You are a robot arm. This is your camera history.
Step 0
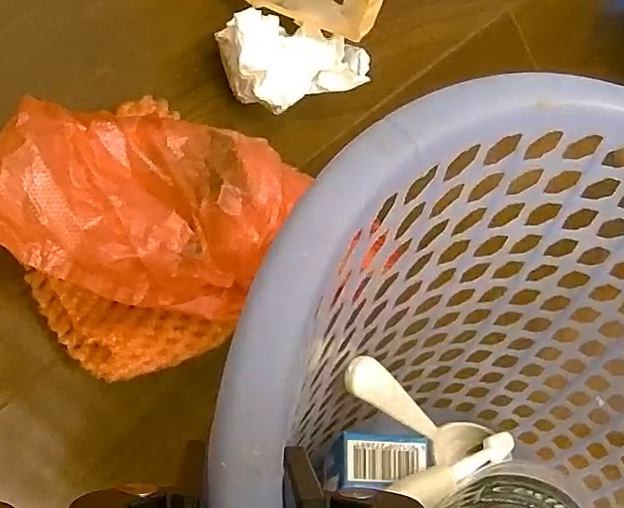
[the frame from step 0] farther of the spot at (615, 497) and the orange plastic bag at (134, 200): The spot at (615, 497)
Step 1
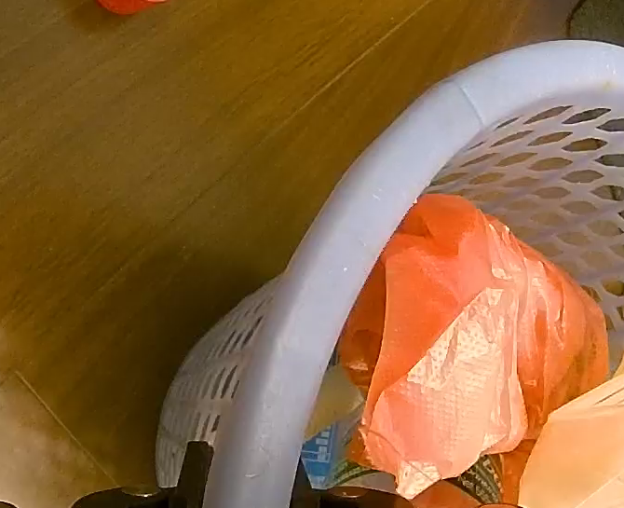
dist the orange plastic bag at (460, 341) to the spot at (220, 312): 20.2 cm
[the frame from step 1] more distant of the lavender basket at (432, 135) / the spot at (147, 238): The spot at (147, 238)
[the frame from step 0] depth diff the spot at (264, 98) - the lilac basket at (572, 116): 12.7 cm
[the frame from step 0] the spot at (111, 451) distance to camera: 26.7 cm
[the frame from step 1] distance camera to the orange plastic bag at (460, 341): 14.4 cm
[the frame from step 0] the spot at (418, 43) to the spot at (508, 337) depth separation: 14.5 cm
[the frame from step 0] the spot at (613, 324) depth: 24.5 cm
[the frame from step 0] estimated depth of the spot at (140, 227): 20.2 cm
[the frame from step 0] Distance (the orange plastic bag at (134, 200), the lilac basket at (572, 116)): 12.4 cm
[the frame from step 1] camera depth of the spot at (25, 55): 26.1 cm
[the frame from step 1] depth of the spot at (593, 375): 17.8 cm
